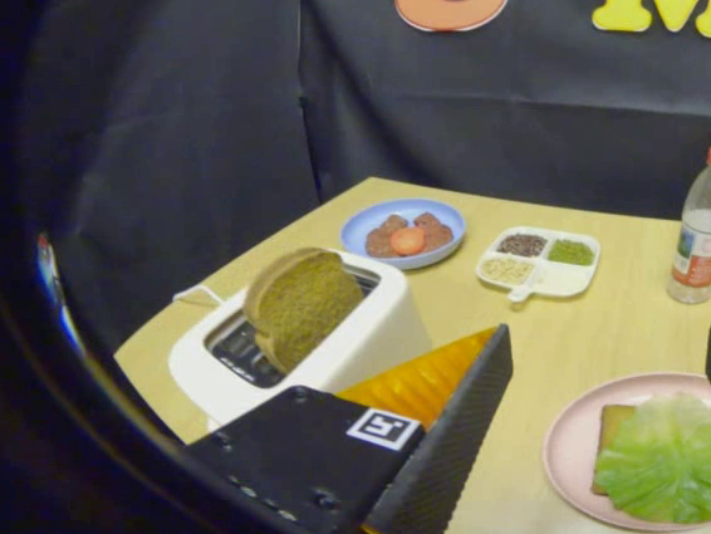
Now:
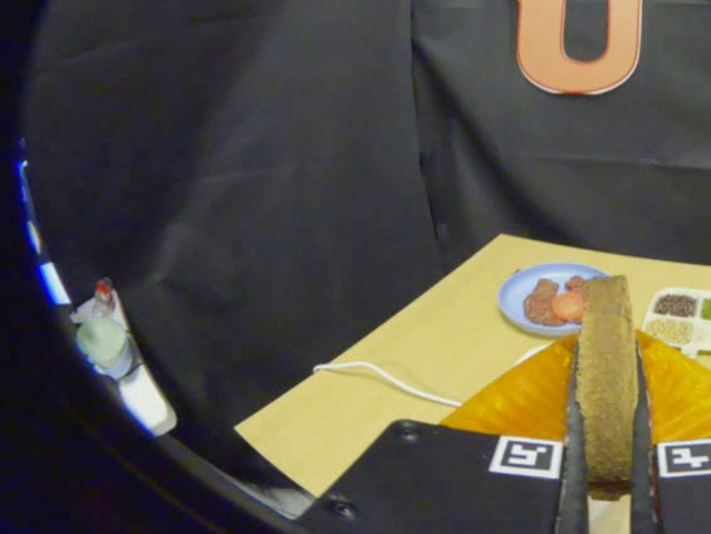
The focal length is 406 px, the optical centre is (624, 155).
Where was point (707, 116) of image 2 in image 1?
[579, 52]
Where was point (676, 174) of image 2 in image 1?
[540, 112]
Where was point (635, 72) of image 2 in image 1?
[505, 7]
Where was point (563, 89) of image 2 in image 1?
[435, 27]
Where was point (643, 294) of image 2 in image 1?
[490, 232]
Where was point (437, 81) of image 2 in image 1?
[322, 26]
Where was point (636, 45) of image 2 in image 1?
out of view
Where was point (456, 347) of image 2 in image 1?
hidden
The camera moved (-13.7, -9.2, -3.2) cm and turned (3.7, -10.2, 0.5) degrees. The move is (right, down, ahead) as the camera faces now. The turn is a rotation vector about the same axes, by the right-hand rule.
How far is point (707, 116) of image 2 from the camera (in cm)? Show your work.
Match in image 1: (579, 52)
Lens distortion: too large to triangulate
Depth by eye ≈ 83.6 cm
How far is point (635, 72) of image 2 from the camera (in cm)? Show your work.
Match in image 1: (505, 7)
Lens distortion: too large to triangulate
Depth by eye ≈ 84.6 cm
